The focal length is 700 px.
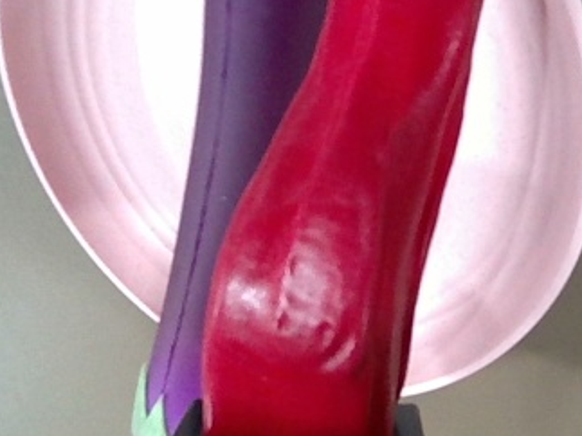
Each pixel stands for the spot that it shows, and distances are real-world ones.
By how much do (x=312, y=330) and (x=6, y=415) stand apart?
0.36 meters

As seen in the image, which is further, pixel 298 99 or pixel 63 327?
pixel 63 327

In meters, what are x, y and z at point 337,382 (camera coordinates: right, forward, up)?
(0.008, 0.115, -0.027)

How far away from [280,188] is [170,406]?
103 millimetres

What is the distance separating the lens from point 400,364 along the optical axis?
128 mm

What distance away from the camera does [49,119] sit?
24.7 centimetres

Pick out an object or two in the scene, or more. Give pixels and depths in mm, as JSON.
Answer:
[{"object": "purple eggplant", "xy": [258, 72], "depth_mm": 157}, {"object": "red chili pepper", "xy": [341, 253], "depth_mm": 113}]

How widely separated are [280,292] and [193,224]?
0.07 meters

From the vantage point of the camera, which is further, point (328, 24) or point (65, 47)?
point (65, 47)

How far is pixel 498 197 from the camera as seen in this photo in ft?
0.61

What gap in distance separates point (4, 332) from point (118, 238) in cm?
15.3

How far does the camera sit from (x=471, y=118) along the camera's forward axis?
0.18 m

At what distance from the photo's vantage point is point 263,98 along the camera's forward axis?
159 millimetres

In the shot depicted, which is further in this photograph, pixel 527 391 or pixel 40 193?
pixel 40 193

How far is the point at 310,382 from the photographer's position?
116 mm

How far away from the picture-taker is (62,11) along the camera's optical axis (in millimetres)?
231

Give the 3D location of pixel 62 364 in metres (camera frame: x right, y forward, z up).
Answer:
(-0.115, 0.363, -0.074)

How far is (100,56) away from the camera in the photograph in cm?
23.9
